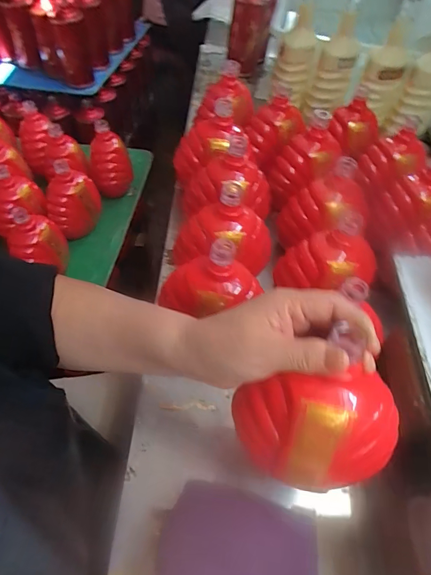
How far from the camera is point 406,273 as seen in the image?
47.3 cm

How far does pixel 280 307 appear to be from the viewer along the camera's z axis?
284 mm

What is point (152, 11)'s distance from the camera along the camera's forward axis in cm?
125.9

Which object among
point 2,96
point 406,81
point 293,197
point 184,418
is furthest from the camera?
point 2,96

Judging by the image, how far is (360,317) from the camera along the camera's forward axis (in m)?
0.270

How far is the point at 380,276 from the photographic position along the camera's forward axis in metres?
0.593

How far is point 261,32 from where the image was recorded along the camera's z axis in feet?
2.759

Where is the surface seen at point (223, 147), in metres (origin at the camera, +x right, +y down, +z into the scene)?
(0.012, -0.223, 0.604)

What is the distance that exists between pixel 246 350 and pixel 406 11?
783 mm

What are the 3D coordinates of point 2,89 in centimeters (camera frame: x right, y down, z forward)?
(-55.1, -51.1, 98.0)

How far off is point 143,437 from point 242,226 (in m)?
0.285

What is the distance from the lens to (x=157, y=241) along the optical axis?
140.4 cm

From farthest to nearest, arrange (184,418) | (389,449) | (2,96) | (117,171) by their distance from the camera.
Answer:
(2,96)
(117,171)
(184,418)
(389,449)

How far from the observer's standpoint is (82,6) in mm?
877

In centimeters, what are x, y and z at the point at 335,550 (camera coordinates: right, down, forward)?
(11.9, 26.0, 37.4)

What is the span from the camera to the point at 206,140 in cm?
59.0

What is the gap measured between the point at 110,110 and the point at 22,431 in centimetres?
115.3

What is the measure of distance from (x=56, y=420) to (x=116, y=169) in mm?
645

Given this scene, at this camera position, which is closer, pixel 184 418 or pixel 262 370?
pixel 262 370

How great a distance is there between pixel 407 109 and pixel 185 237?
1.911 ft

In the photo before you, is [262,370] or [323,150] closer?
[262,370]

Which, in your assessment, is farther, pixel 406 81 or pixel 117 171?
pixel 117 171

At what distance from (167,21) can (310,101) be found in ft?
2.182
